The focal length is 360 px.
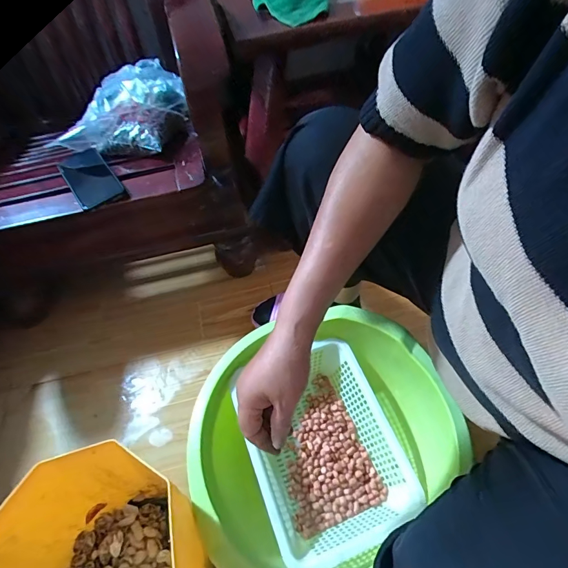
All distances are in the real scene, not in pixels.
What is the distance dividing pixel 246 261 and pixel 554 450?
2.295 feet

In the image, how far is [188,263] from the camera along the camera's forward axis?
962mm

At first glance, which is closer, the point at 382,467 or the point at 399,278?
the point at 399,278

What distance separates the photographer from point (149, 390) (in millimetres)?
754

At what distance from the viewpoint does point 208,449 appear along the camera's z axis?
1.702ft

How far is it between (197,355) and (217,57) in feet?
2.04

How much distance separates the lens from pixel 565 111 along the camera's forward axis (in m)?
0.18

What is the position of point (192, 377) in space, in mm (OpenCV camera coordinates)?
(-193, 197, 762)

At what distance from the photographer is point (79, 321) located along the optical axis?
34.54 inches

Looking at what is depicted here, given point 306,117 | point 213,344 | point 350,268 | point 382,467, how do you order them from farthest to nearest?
point 213,344 → point 382,467 → point 306,117 → point 350,268

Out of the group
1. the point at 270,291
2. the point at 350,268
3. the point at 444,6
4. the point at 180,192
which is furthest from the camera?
the point at 270,291

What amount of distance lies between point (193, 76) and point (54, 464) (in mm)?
642

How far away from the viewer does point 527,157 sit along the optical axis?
199mm

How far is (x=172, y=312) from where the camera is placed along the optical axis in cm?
87.5

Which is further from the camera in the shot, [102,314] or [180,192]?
[102,314]

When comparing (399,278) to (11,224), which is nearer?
(399,278)

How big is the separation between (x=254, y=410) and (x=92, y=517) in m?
0.34

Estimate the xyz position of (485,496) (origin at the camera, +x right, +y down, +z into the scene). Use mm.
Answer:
(157, 165, 282)

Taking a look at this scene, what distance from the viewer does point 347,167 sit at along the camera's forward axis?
349mm

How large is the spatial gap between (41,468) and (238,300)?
0.53 metres

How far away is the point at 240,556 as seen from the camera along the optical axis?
1.385 feet

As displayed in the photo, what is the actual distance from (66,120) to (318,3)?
0.82 meters

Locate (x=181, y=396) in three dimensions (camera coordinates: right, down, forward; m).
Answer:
(-0.210, 0.231, 0.740)
